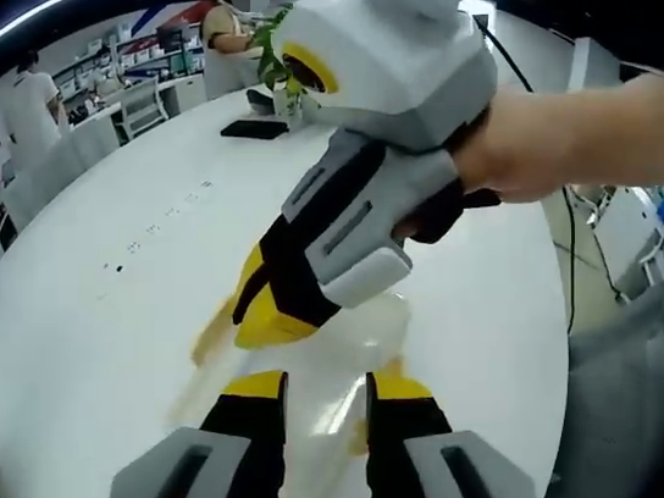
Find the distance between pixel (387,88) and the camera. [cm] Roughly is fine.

6 centimeters.

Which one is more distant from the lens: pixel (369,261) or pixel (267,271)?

Pixel (267,271).

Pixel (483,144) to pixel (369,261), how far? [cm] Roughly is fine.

6 centimeters.

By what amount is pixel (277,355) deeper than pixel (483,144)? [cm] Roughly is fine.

14 centimeters.

